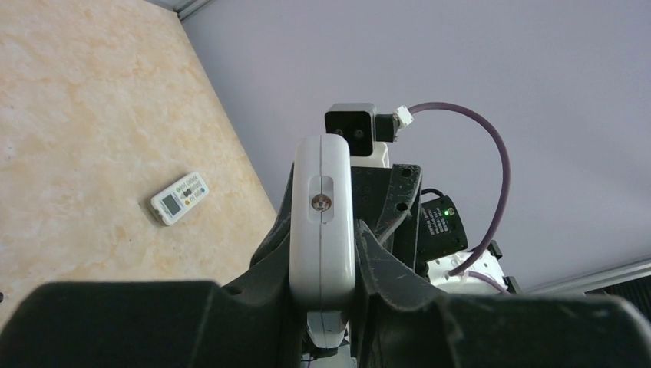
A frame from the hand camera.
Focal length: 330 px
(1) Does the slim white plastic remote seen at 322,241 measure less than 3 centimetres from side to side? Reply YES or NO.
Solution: YES
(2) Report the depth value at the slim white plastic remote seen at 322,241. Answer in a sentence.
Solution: The slim white plastic remote seen at 322,241 sits 9.2 centimetres from the camera.
